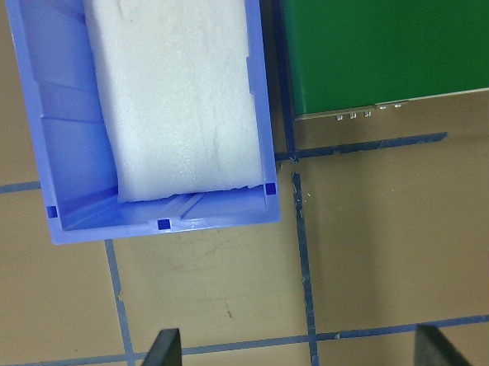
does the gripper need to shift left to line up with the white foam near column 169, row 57 yes
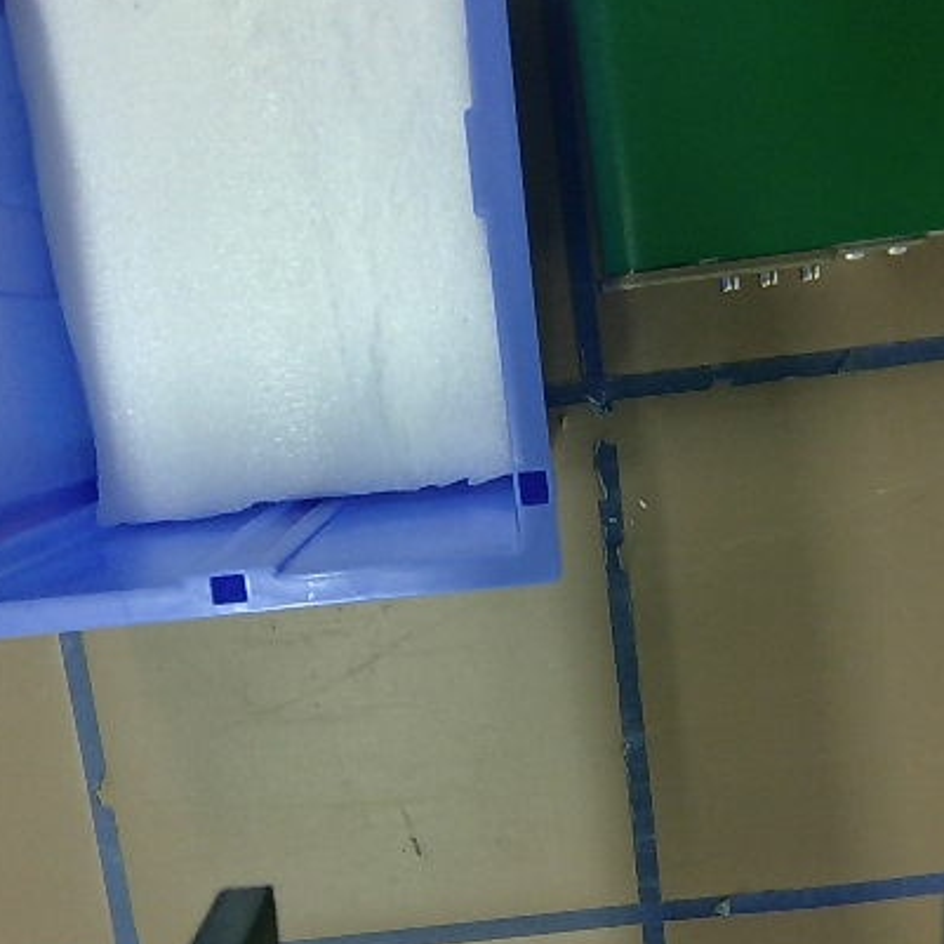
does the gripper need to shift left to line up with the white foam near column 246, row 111 yes
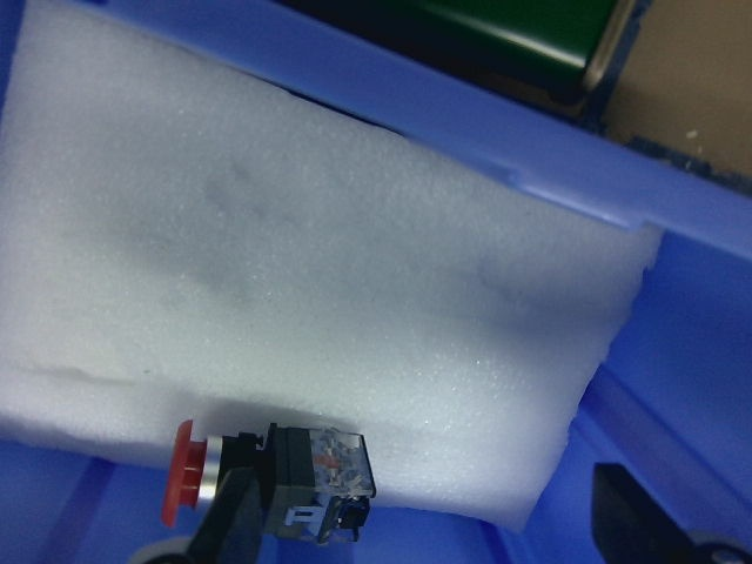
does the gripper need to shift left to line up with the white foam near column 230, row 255 yes
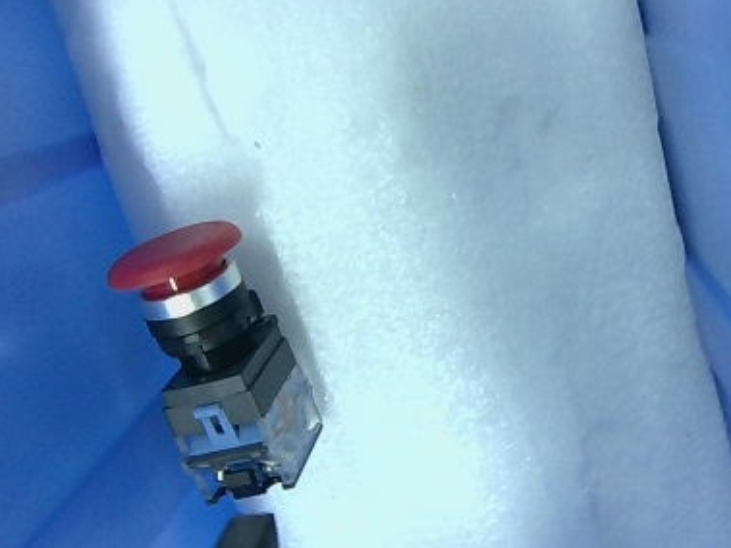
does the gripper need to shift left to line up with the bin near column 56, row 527 yes
